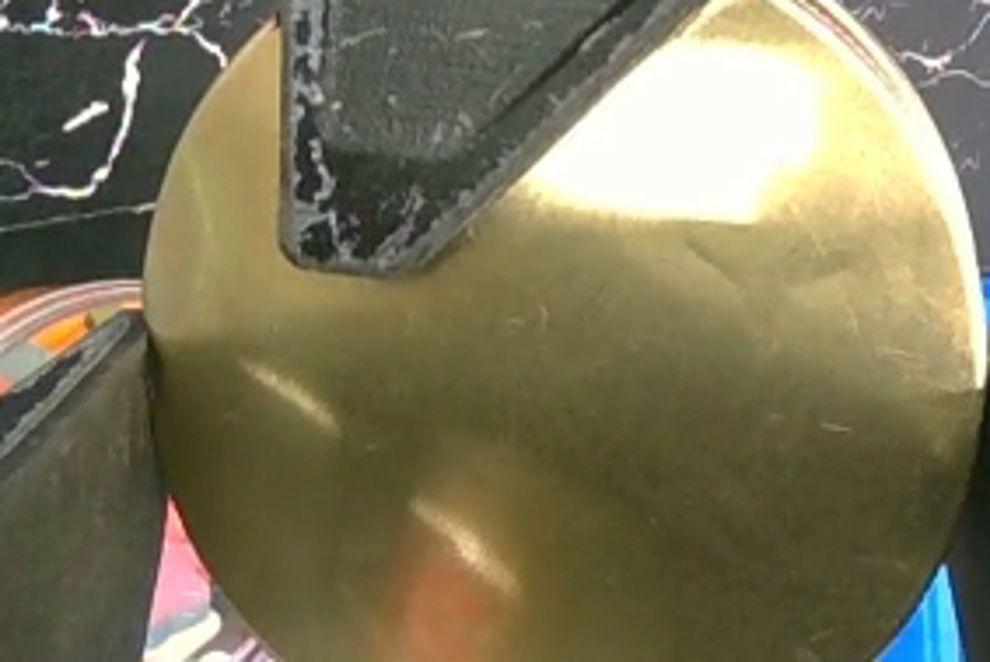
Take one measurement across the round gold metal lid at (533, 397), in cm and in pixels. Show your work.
Actual size ≈ 7.9 cm
Endpoints: (163, 446), (985, 338)
Size in the image = √((985 − 163)² + (446 − 338)²) = 829 px
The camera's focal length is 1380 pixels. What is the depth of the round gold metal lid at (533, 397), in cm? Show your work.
Depth = focal length × actual size / size in the image = 1380 × 7.9 / 829 = 13.2 cm
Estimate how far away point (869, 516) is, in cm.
12.3
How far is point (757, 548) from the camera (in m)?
0.124
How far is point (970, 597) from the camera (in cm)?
13.1
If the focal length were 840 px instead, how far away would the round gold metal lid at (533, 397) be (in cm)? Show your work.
Depth = focal length × actual size / size in the image = 840 × 7.9 / 829 = 8.0 cm
